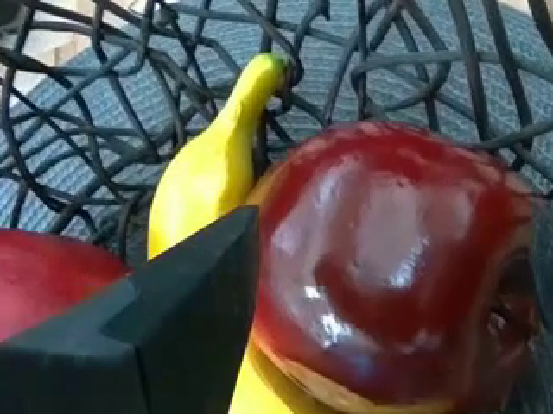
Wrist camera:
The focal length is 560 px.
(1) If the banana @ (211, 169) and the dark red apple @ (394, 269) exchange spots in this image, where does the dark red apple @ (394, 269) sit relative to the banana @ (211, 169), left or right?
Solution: Left
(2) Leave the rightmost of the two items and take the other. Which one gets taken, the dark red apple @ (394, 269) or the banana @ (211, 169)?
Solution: The banana
